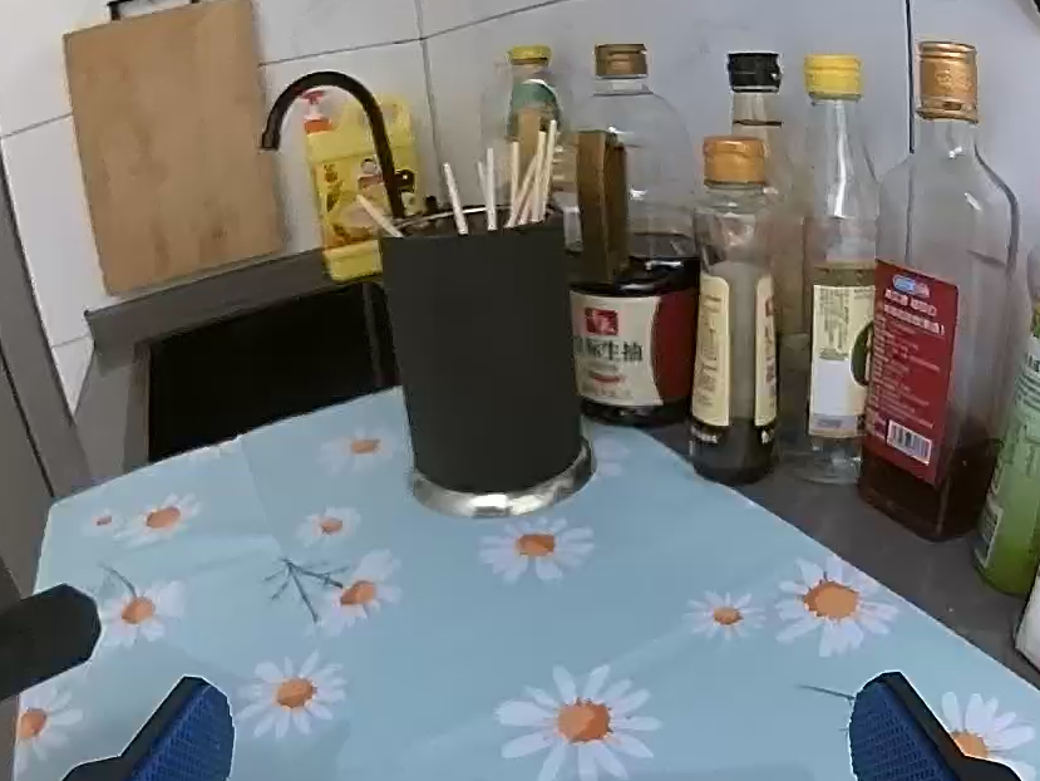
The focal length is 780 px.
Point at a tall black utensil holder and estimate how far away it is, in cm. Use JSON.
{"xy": [473, 309], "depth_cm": 40.0}
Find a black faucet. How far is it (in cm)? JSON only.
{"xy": [328, 77], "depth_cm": 77.1}
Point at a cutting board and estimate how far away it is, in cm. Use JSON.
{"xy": [167, 88], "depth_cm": 81.5}
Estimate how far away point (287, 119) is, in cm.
90.9
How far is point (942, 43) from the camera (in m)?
0.284
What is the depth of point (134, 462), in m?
0.570
